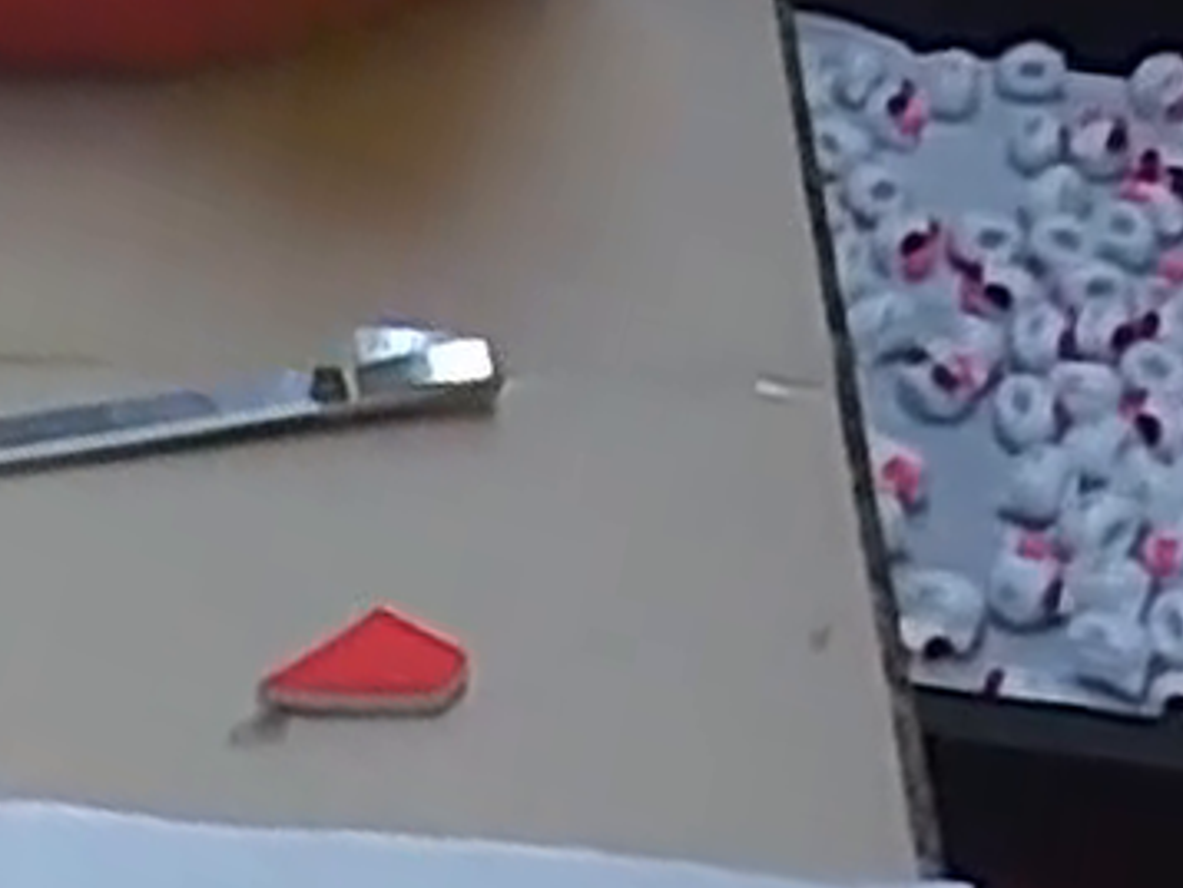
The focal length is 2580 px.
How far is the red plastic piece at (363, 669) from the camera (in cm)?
46.5
